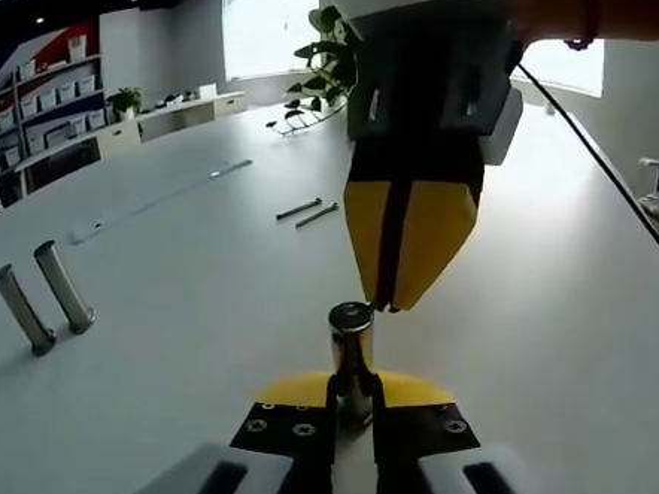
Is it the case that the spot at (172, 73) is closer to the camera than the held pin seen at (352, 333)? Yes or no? no
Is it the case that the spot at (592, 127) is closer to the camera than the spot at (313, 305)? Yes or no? no
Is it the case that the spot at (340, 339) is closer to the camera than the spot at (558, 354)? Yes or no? yes
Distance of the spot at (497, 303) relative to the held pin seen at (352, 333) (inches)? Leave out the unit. 5.1
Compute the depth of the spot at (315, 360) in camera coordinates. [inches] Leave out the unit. 6.1
